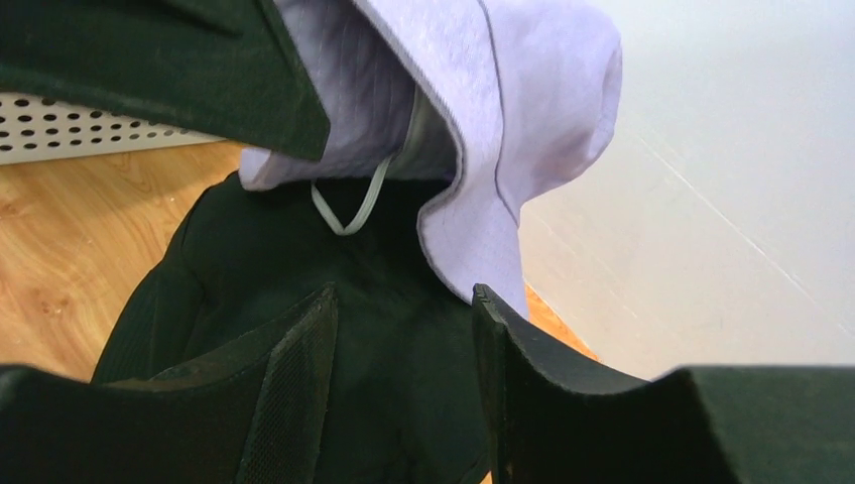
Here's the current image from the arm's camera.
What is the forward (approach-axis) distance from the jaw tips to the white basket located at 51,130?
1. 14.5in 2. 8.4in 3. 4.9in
2
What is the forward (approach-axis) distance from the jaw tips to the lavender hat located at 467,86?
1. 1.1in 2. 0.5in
1
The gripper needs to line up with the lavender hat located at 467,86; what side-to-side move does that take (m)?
0.018m to the right
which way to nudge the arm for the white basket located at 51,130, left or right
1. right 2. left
2
